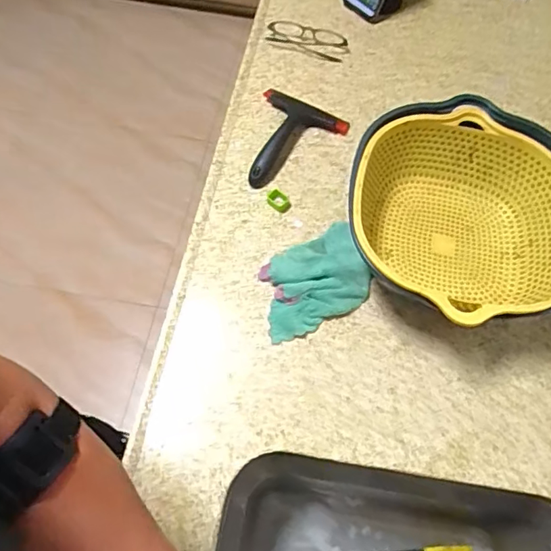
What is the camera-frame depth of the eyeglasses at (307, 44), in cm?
83.2
